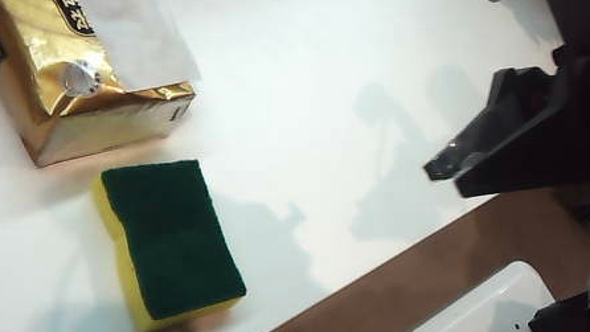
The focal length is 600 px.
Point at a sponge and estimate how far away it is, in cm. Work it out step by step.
Pixel: (171, 244)
Edge pixels: (143, 165), (192, 314)
Span in the image = √((192 − 143)² + (314 − 165)²) = 157 px
Actual span ≈ 10.4 cm
Depth = focal length × actual span / span in the image = 600 × 10.4 / 157 = 39.7 cm
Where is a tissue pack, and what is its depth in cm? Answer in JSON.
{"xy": [52, 42], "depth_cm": 35.8}
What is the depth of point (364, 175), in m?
0.549
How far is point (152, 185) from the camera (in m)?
0.397
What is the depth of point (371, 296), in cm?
63.1
